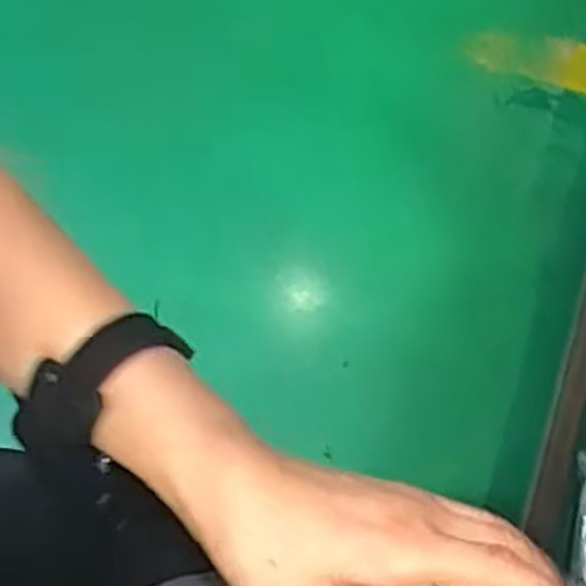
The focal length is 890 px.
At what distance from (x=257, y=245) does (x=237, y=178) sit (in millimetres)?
160

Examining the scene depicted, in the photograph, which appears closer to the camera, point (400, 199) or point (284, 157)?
point (400, 199)

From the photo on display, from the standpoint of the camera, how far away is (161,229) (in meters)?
1.476

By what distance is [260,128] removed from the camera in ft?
4.731

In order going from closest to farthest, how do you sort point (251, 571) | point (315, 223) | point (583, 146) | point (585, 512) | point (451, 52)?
point (251, 571), point (585, 512), point (583, 146), point (451, 52), point (315, 223)

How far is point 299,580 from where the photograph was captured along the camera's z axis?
315 mm

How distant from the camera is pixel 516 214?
1.148 meters

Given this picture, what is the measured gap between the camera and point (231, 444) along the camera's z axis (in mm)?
354

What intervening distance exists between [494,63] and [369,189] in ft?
0.846

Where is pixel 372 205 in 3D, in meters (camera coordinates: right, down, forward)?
(0.117, -0.126, 1.323)

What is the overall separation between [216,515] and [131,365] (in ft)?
0.231

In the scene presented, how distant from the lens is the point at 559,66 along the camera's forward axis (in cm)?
116.1

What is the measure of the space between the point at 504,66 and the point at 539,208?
19.3 cm

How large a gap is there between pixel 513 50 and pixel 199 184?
54.7 centimetres

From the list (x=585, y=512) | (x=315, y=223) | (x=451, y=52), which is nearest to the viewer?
(x=585, y=512)

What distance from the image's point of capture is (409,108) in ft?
4.258

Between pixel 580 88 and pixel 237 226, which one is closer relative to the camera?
pixel 580 88

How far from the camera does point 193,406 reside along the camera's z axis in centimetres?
36.1

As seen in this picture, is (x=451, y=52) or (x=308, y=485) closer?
(x=308, y=485)

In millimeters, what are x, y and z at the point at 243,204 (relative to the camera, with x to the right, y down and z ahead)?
(-78, -140, 1463)

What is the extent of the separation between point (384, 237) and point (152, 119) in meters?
0.490

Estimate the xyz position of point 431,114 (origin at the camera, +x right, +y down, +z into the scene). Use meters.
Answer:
(0.189, -0.239, 1.231)

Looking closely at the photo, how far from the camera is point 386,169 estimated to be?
1304 mm
